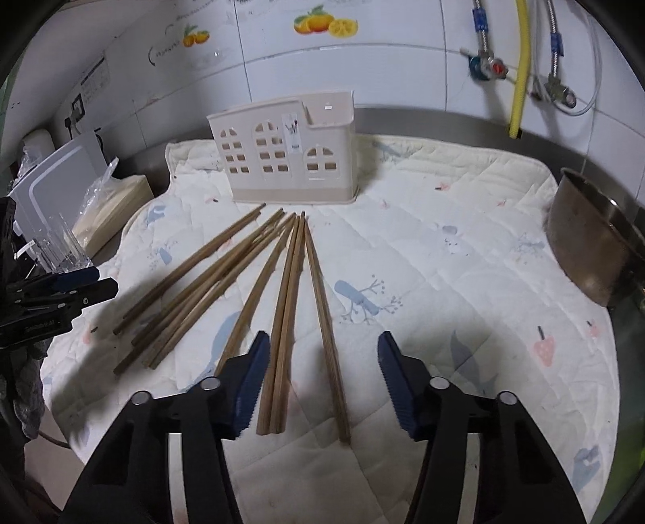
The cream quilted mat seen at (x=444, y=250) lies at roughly 23 cm from the camera.
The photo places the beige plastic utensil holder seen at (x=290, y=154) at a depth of 28 cm.
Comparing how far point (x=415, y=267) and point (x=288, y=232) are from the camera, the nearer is point (x=415, y=267).
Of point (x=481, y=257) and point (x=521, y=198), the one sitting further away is point (x=521, y=198).
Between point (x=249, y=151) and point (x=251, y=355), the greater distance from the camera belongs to point (x=249, y=151).
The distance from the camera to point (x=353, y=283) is 22 cm.
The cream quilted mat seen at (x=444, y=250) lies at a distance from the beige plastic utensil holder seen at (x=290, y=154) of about 21 cm.
